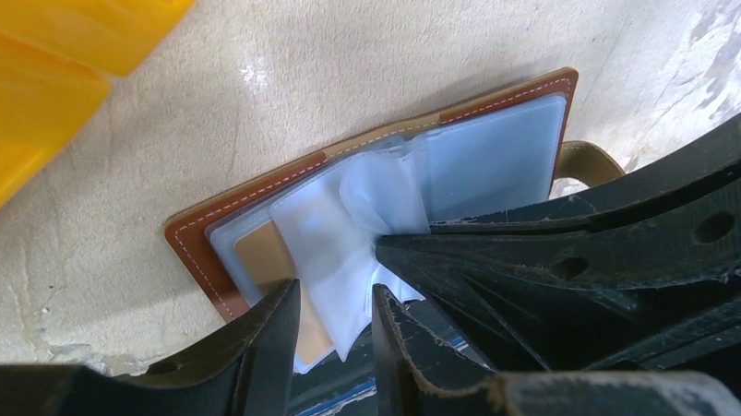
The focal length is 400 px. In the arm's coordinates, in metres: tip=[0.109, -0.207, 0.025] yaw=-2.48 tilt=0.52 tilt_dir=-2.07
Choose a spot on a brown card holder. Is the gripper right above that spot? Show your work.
Brown card holder: pixel (187, 223)
Where the gripper would land: (324, 273)
Error right in the image ≈ -0.042 m
Error up in the image ≈ 0.034 m
Image right, in the arm's axes = (cos(yaw), sin(yaw)) = (cos(-2.48), sin(-2.48)) = (-0.789, -0.614)
Image up, in the arm's axes = (-sin(yaw), cos(yaw)) = (0.614, -0.789)
Move = error right × image right + error up × image up = -0.042 × (-0.789, -0.614) + 0.034 × (0.614, -0.789) = (0.054, -0.001) m
New position = tip + move = (0.109, -0.207) + (0.054, -0.001) = (0.163, -0.208) m
Distance to move = √(0.054² + (-0.001)²) = 0.054 m
Lined up (within 0.02 m)? 0.054 ≥ 0.02, so no
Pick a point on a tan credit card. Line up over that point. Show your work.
Tan credit card: pixel (261, 248)
Where the gripper would land: (324, 273)
Error right in the image ≈ -0.022 m
Error up in the image ≈ 0.021 m
Image right, in the arm's axes = (cos(yaw), sin(yaw)) = (cos(-2.48), sin(-2.48)) = (-0.789, -0.614)
Image up, in the arm's axes = (-sin(yaw), cos(yaw)) = (0.614, -0.789)
Move = error right × image right + error up × image up = -0.022 × (-0.789, -0.614) + 0.021 × (0.614, -0.789) = (0.030, -0.003) m
New position = tip + move = (0.109, -0.207) + (0.030, -0.003) = (0.139, -0.210) m
Distance to move = √(0.030² + (-0.003)²) = 0.030 m
Already lined up (within 0.02 m)? 0.030 ≥ 0.02, so no
